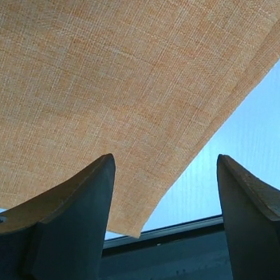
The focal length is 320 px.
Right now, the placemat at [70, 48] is 11.2cm from the gripper tips.
